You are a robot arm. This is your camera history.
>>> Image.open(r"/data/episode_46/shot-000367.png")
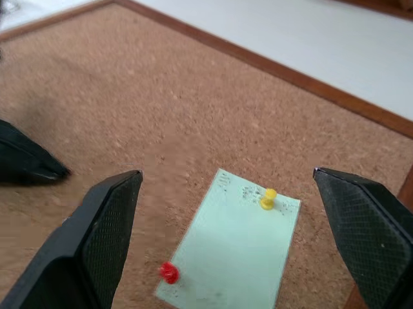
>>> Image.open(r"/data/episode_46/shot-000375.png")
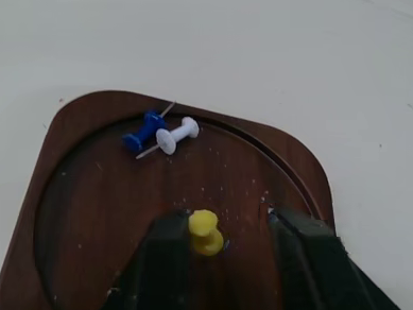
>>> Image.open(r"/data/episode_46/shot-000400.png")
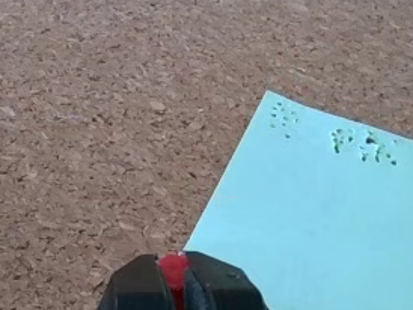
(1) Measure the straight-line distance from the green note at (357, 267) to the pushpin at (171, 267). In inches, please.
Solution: 1.6 inches.
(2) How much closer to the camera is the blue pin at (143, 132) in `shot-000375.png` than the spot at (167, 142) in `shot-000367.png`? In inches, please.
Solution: 1.5 inches.
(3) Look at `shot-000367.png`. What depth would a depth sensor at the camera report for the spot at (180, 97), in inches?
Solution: 7.9 inches.
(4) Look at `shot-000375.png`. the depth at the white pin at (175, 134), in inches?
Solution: 5.3 inches.
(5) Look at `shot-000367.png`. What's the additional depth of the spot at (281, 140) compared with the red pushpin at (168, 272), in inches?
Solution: 2.2 inches.
